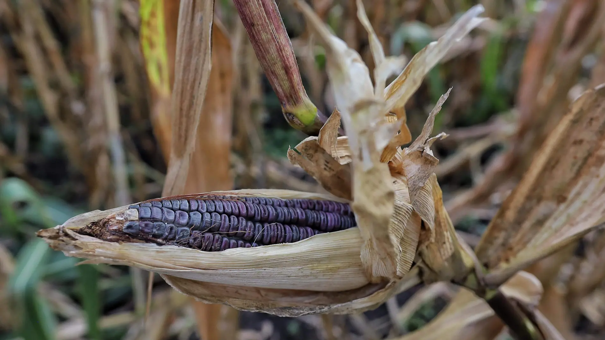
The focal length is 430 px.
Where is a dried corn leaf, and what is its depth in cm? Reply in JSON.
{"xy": [247, 268], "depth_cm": 20.6}
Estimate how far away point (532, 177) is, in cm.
27.8
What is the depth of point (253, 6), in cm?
18.0
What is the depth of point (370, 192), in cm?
17.1
